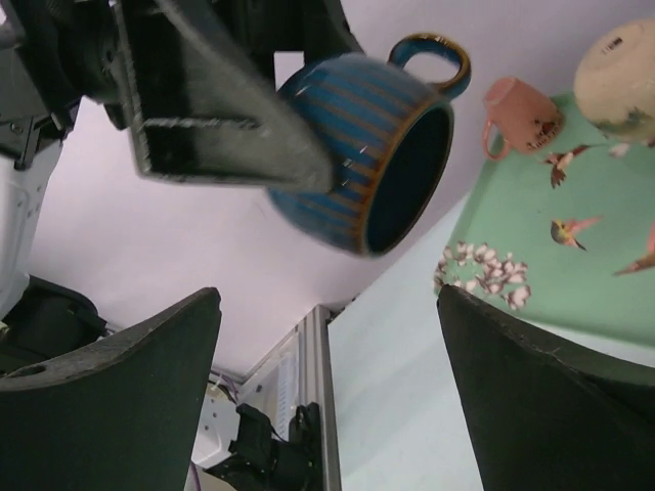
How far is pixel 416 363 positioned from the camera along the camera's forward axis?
50.0 cm

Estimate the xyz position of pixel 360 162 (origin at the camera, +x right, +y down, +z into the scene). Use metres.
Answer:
(0.010, -0.031, 0.143)

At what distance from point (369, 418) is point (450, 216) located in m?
0.307

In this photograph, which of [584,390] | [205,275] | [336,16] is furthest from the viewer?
[205,275]

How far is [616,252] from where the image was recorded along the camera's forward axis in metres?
0.358

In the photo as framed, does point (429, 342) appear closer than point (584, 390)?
No

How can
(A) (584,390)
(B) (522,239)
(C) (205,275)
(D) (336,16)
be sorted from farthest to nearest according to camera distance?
1. (C) (205,275)
2. (B) (522,239)
3. (D) (336,16)
4. (A) (584,390)

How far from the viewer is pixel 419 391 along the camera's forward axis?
0.473 meters

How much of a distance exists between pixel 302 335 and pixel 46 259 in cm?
47.3

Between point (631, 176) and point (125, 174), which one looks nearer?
point (631, 176)

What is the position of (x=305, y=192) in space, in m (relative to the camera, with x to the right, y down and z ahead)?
(-0.010, -0.022, 0.157)

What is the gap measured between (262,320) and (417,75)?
534 mm

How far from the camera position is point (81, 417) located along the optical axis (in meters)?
0.067

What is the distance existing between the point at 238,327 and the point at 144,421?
2.486 ft

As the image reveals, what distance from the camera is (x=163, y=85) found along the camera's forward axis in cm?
15.7

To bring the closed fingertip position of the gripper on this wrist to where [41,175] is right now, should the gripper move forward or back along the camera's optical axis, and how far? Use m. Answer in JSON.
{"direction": "forward", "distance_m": 0.132}

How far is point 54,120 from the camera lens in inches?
9.42

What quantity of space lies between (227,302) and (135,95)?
26.98 inches

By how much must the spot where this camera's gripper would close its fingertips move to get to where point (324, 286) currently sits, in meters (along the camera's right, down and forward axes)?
(-0.013, 0.058, 0.618)

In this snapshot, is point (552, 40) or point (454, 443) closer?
point (454, 443)

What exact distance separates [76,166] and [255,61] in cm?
51.5

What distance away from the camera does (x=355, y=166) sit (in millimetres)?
144

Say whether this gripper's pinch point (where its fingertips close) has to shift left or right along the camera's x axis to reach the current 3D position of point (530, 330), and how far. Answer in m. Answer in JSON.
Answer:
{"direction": "right", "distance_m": 0.049}

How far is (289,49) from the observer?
0.225m

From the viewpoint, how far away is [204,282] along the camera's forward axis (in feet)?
2.448

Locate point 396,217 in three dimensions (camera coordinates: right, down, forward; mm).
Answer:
(33, -16, 206)

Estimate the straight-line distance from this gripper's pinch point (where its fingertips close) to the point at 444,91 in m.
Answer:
0.101
